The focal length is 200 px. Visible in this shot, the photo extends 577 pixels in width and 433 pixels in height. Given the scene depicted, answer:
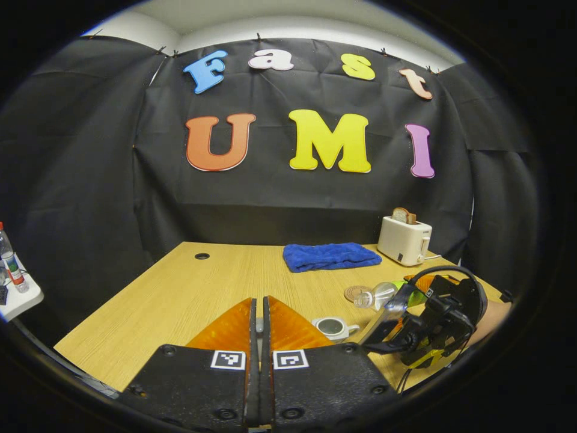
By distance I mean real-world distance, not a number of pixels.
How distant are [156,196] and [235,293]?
602 millimetres

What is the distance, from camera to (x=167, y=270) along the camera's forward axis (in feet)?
1.462

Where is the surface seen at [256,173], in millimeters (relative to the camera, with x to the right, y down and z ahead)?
(-116, -182, 689)

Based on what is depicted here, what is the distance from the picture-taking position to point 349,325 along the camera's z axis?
29.7 cm

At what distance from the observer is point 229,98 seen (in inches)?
25.48

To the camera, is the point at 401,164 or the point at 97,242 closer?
the point at 97,242

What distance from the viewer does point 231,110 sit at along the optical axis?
2.158ft

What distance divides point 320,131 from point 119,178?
2.742ft

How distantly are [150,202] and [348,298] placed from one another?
83.2 cm

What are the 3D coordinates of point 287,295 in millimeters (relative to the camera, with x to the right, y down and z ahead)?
(3, 204, 406)

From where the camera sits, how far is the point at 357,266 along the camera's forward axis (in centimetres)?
55.8

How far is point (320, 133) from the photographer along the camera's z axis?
678 mm

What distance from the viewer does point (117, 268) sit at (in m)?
0.525

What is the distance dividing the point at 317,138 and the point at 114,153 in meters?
0.819

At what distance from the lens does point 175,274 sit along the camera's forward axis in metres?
0.434

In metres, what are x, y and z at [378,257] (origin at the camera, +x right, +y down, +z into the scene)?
(0.307, 0.151, 0.580)

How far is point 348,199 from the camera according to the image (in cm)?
71.5

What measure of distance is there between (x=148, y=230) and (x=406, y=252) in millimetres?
1010

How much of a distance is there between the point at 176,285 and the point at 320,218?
547 mm
